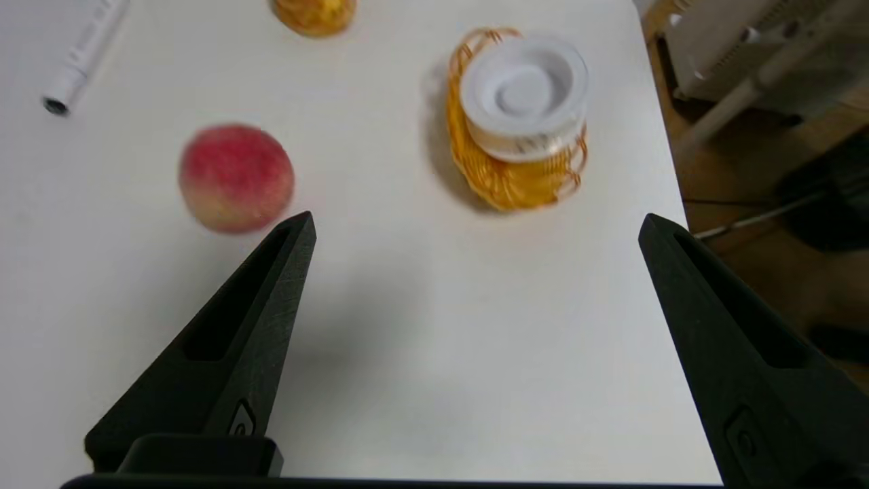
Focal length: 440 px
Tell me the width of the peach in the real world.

7.3 cm.

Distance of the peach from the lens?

27.9 cm.

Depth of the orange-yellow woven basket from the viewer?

35.5 cm.

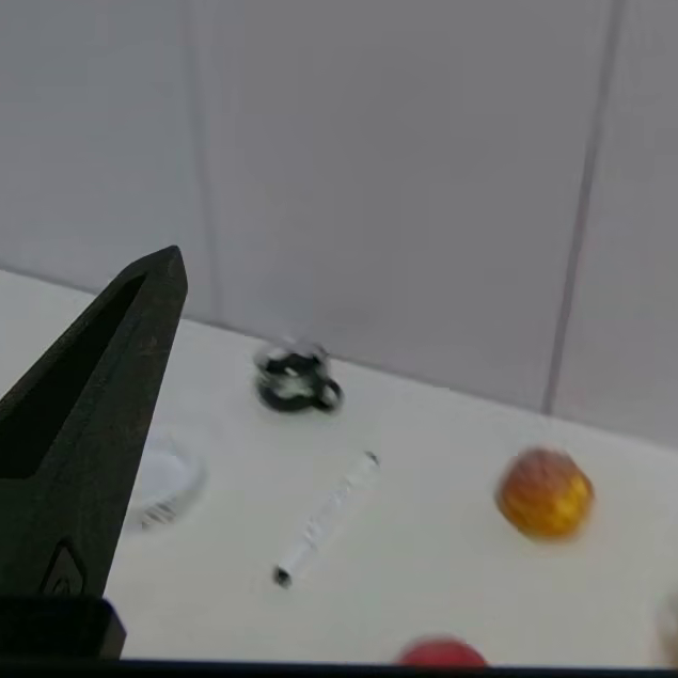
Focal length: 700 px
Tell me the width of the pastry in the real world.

7.6 cm.

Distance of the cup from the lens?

69.2 cm.

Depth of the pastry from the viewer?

56.5 cm.

